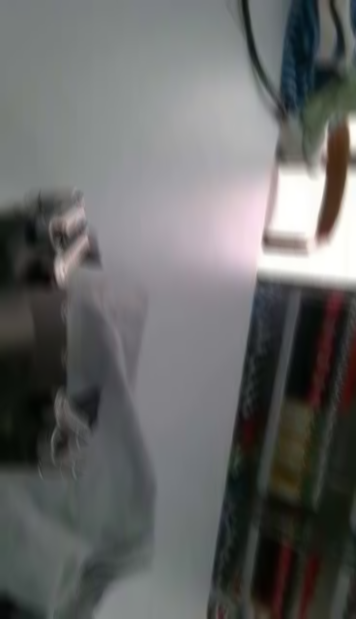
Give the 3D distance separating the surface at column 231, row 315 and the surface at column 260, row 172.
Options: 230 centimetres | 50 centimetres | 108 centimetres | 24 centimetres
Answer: 24 centimetres
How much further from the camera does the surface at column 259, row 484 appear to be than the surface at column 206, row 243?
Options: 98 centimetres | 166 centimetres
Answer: 98 centimetres
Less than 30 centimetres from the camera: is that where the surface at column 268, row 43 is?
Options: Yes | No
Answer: No
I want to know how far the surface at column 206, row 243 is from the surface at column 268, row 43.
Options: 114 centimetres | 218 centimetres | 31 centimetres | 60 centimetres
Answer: 31 centimetres
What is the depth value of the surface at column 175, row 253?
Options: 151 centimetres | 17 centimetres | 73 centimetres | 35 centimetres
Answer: 35 centimetres
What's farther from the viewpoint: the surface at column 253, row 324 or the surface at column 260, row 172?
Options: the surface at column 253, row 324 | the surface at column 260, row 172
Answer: the surface at column 253, row 324
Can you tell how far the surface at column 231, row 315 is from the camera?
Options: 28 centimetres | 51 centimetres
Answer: 51 centimetres
